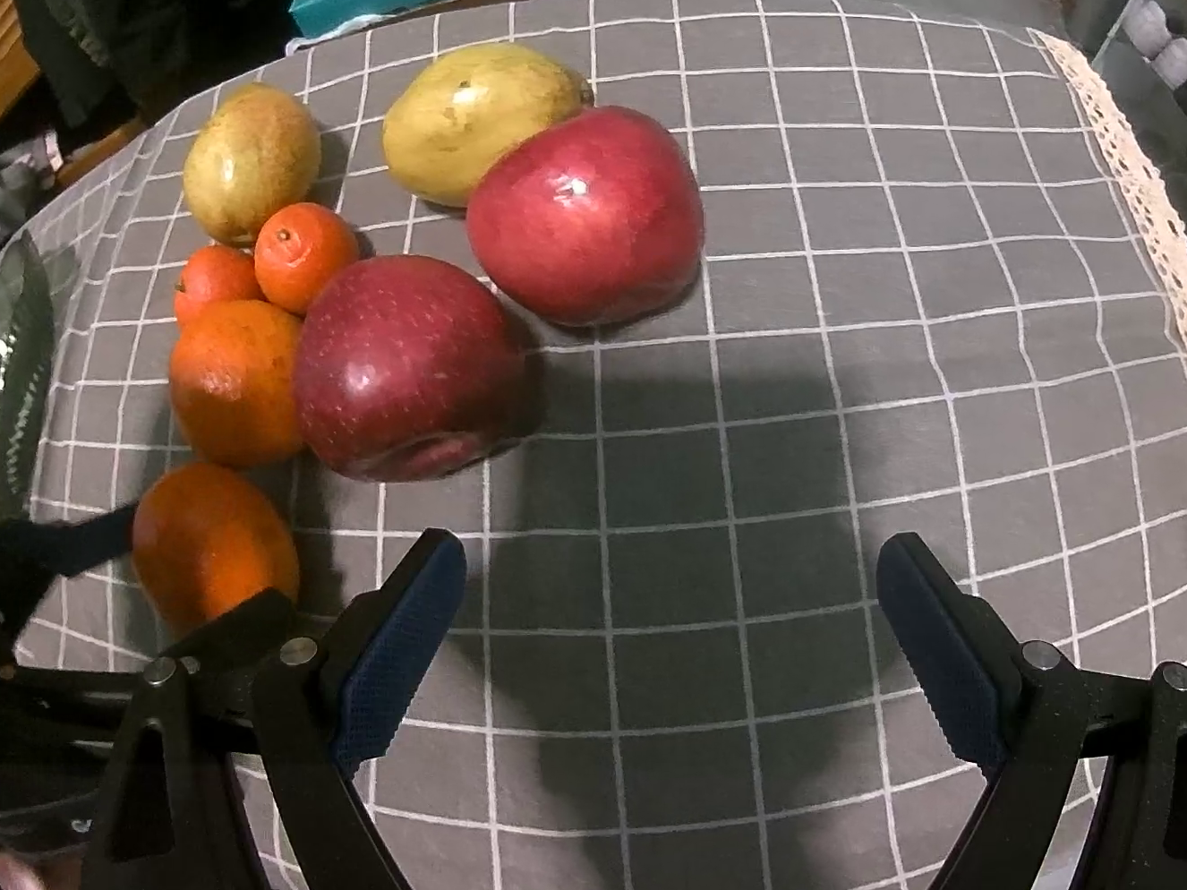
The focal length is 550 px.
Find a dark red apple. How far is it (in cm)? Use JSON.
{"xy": [588, 225], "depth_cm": 13.8}
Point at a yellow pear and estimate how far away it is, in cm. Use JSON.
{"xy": [479, 99], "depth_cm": 15.7}
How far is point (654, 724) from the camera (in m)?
0.143
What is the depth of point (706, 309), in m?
0.196
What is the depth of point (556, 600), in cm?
16.1
